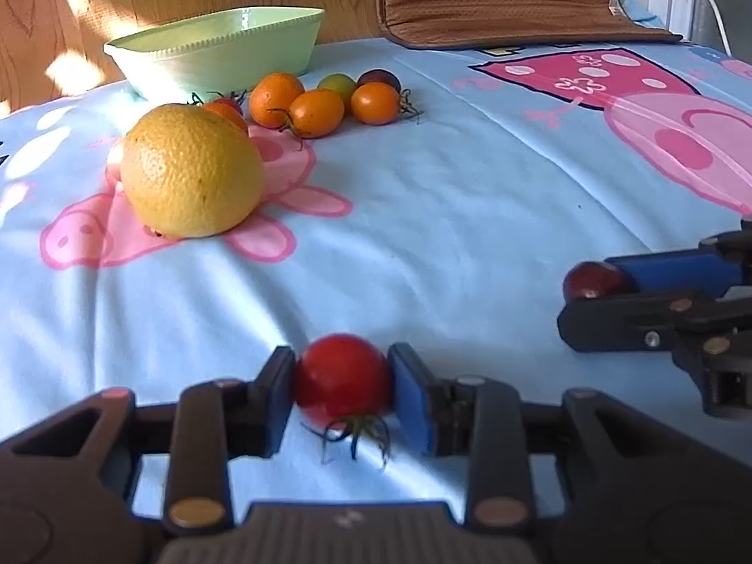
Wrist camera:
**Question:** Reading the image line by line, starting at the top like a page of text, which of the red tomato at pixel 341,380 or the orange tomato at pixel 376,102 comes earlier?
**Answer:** the orange tomato

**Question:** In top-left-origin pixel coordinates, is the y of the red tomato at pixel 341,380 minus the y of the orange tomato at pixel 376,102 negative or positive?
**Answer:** positive

